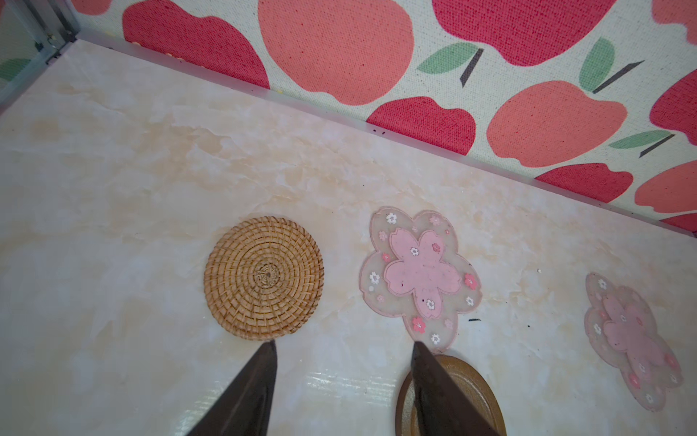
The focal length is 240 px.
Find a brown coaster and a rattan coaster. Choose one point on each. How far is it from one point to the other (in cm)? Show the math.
Brown coaster: at (468, 379), depth ~ 24.0 cm
Rattan coaster: at (265, 268), depth ~ 23.2 cm
Gap across the image ~ 22.3 cm
Depth gap = 24.0 - 23.2 = 0.8 cm
Total distance = sqrt(gap across the image**2 + depth gap**2) = sqrt(22.3**2 + 0.8**2) = 22.3 cm
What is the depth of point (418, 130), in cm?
39.4
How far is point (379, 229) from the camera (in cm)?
29.0
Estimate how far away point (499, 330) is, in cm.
28.0
